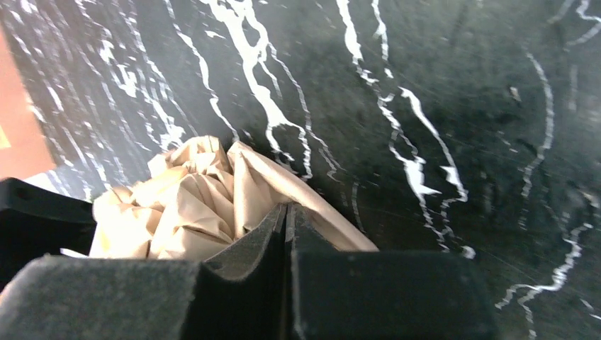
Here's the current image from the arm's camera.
Operator: How far does the surface at (123, 54) lie from the point of view of this shot? Answer in cm.
Robot: 20.3 cm
Operator: Judging from the image, how far is the surface at (396, 106) from the surface at (399, 237)? Answer in cm.
Robot: 5.7 cm
Operator: Is the distance from the camera to the surface at (492, 187) smaller than the distance from the camera to the surface at (399, 237)?
Robot: Yes
Operator: How far does the camera sit from the surface at (81, 198)? Answer in cm.
Robot: 50.4 cm
Operator: Could you estimate how far the surface at (499, 84) is from the camera? Answer in cm.
Robot: 8.4 cm
Operator: how far away is the surface at (396, 106) from the camera in this shot
Answer in cm.
Robot: 10.5 cm
Operator: What's the z-distance of the surface at (531, 307) from the camera? Answer in cm.
Robot: 10.8 cm
